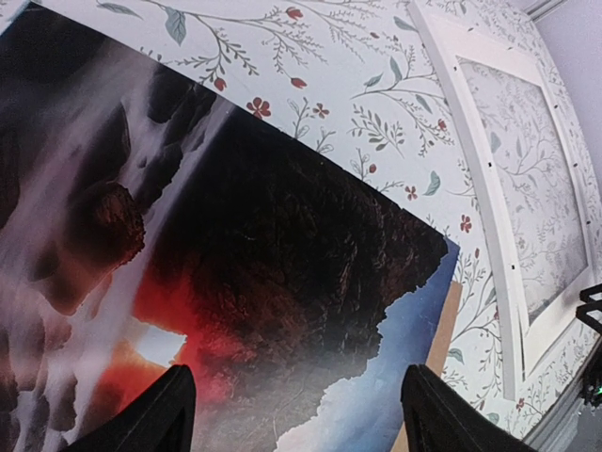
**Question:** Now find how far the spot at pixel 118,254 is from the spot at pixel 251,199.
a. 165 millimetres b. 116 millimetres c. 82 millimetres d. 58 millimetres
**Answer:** c.

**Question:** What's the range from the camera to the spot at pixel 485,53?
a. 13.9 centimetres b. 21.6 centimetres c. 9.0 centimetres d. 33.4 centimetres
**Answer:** d.

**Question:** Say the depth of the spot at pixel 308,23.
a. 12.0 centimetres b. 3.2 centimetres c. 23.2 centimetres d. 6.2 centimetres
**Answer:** c.

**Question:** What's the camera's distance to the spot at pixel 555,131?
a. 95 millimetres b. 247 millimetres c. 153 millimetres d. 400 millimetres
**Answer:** d.

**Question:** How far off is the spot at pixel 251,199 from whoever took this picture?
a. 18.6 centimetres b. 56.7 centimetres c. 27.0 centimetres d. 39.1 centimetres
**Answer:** a.

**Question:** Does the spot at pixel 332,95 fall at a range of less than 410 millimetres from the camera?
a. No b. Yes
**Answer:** b.

